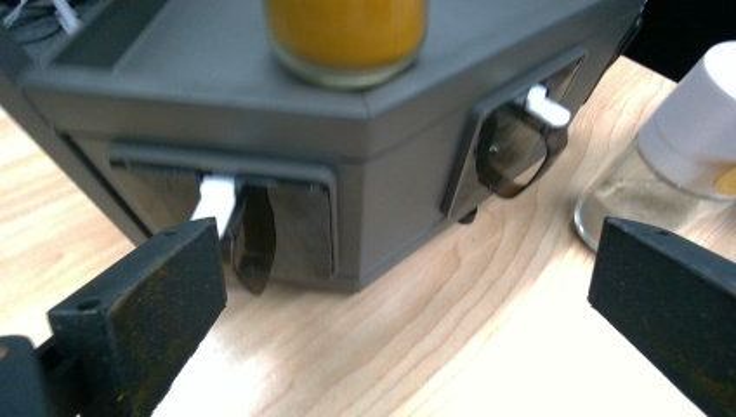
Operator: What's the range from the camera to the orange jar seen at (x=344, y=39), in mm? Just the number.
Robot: 133
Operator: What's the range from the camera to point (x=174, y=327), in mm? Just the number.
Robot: 72
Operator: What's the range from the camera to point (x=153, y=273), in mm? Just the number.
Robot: 65
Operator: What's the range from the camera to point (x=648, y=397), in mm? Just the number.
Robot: 185
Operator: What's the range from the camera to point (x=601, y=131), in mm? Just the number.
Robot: 300
